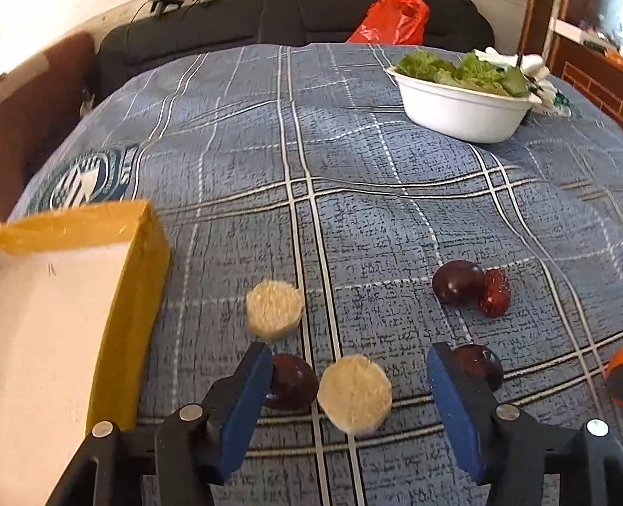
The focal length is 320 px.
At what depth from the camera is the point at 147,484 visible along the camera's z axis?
0.361 feet

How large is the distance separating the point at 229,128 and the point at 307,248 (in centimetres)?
18.6

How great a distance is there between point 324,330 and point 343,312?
1.5cm

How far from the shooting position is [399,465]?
116 mm

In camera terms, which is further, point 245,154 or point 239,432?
point 245,154

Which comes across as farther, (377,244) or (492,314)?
(377,244)

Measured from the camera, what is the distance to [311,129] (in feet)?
0.94

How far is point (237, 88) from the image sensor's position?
1.291 feet

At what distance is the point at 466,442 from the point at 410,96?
0.888 feet

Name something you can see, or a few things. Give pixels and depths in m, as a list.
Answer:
- plum (457, 282): 0.153 m
- red bag (395, 19): 0.773 m
- red date (496, 292): 0.151 m
- beige round slice (355, 393): 0.113 m
- yellow box (143, 278): 0.160 m
- blue checked bedspread (364, 163): 0.255 m

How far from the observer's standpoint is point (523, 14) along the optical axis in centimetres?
109.9

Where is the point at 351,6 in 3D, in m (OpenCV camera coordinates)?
(0.129, -1.052, 1.069)

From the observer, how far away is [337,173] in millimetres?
243

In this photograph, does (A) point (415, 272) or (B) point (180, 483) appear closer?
(B) point (180, 483)

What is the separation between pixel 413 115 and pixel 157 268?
244 millimetres

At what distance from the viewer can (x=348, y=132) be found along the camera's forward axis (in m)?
0.27

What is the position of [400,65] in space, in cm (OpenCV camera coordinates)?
(8.2, -18.5, 26.9)

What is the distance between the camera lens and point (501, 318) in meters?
0.16
